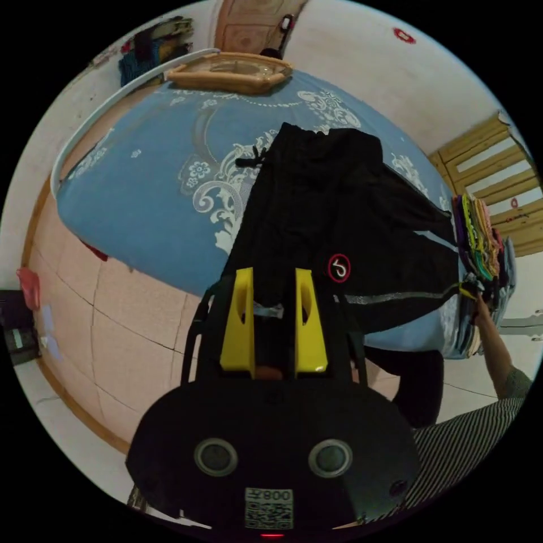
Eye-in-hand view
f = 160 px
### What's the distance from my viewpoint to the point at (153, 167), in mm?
The camera is 189 mm from the point at (153, 167).

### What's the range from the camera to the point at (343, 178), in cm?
23.6 cm, roughly.

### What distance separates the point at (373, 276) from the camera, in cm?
24.1 cm or so.

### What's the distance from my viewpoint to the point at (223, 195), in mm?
212 mm from the camera.

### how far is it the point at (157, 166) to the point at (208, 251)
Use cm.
Around 19.4 cm.

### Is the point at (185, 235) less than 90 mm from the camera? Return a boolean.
False

